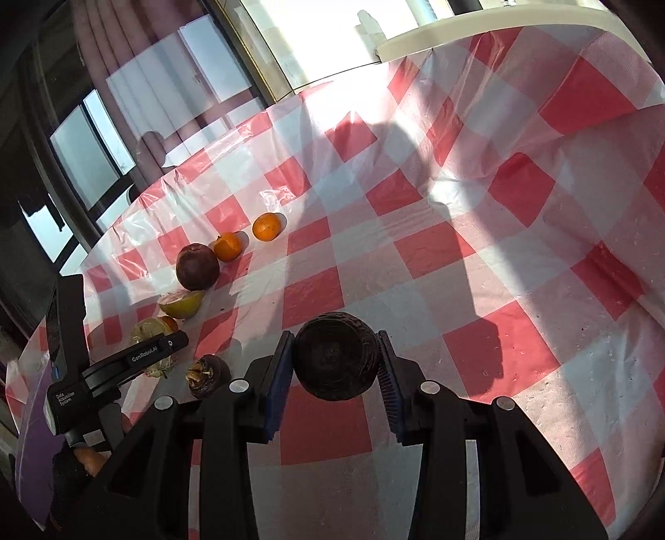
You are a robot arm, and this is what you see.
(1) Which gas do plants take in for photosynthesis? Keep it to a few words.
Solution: Carbon dioxide
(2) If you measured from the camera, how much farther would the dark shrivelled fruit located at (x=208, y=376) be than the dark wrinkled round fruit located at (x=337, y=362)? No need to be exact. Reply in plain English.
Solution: Looks like 3 in.
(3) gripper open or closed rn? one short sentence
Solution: It's partly open, with its jaws closed around a dark round object.
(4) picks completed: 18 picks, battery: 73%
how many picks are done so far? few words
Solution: 18 picks
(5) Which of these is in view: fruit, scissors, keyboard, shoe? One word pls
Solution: Fruit
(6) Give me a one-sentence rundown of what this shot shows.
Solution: A black gripper holds a dark round object above a table with a checked plastic cover, with several fruits and a second gripper off to the left.
